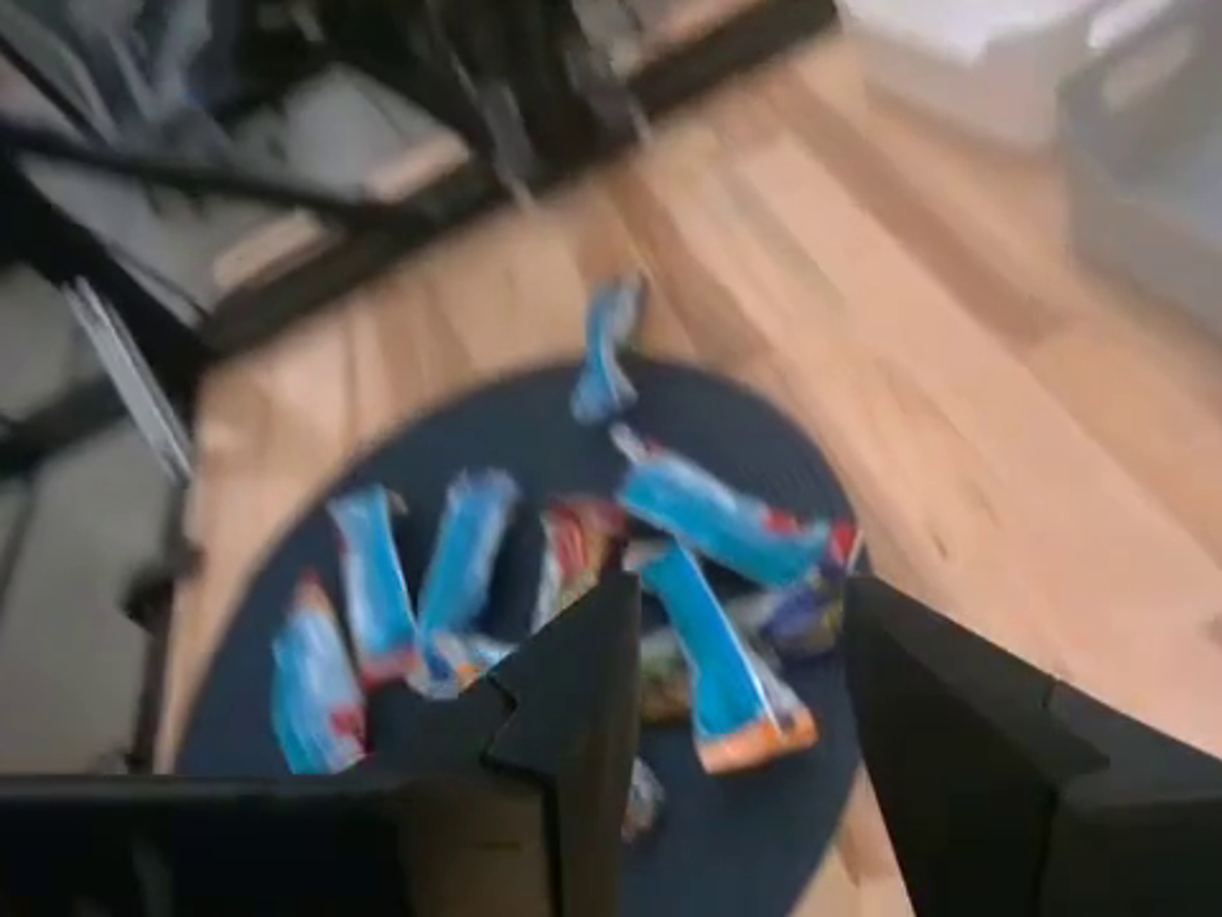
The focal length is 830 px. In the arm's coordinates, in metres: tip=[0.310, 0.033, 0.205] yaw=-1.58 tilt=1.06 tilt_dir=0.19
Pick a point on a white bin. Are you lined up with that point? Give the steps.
White bin: pixel (971, 59)
Where the gripper would land if it went straight down: (923, 912)
Error right in the image ~ 0.108 m
Error up in the image ~ 0.403 m
Image right, in the arm's axes = (cos(yaw), sin(yaw)) = (cos(-1.58), sin(-1.58)) = (-0.009, -1.000)
Image up, in the arm's axes = (-sin(yaw), cos(yaw)) = (1.000, -0.009)
Move = error right * image right + error up * image up = 0.108 * (-0.009, -1.000) + 0.403 * (1.000, -0.009) = (0.402, -0.112) m
Target = tip + move = (0.310, 0.033) + (0.402, -0.112) = (0.712, -0.079) m
Length of the move = sqrt(0.402**2 + (-0.112)**2) = 0.417 m
Lined up (within 0.02 m)? 0.417 >= 0.02, so no
